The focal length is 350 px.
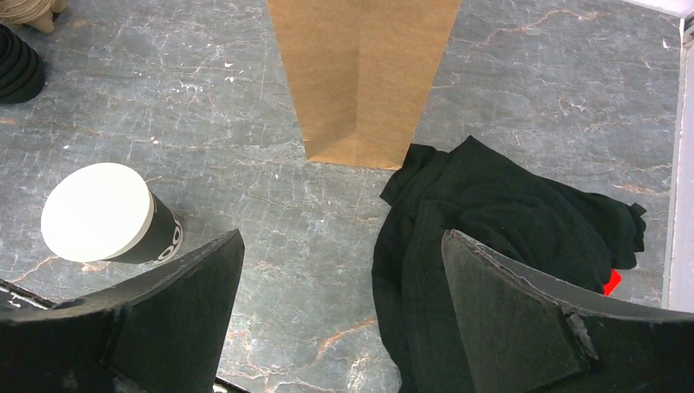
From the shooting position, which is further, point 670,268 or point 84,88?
point 84,88

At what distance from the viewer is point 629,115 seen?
0.48 m

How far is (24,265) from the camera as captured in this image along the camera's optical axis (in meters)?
0.39

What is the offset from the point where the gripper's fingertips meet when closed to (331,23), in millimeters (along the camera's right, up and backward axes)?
(-7, 134, -88)

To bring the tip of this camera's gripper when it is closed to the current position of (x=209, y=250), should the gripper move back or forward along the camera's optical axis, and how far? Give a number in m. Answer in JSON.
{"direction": "back", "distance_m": 0.035}

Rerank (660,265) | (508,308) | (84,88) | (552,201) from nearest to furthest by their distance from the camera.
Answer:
(508,308), (552,201), (660,265), (84,88)

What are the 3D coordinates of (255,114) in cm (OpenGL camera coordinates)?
(-11.7, 10.9, -46.3)

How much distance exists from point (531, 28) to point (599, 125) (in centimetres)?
17.8

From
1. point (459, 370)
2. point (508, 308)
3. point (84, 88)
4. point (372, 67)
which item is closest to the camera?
point (508, 308)

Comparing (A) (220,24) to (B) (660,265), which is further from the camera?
(A) (220,24)

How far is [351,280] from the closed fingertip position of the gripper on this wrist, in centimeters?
25.7

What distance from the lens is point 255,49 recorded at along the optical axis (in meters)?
0.50

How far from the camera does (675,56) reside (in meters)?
0.52

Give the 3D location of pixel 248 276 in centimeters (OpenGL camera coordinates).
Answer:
(-10.8, -8.8, -39.3)

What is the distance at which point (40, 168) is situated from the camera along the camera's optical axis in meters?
0.43

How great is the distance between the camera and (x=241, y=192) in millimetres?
426

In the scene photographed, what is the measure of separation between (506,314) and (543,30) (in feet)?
1.89

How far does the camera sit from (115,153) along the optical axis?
1.439ft

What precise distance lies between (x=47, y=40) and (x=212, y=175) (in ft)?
1.07

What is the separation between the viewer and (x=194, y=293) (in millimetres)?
101

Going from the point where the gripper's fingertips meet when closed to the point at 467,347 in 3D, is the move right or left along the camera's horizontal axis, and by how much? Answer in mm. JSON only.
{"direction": "right", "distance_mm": 43}

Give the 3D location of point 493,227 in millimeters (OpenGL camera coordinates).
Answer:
(147, -29, -352)

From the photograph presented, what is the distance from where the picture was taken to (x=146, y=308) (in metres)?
0.08

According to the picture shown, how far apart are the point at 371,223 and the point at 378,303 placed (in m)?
0.10

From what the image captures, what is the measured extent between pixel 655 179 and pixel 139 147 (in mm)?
657

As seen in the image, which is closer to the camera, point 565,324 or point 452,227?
point 565,324
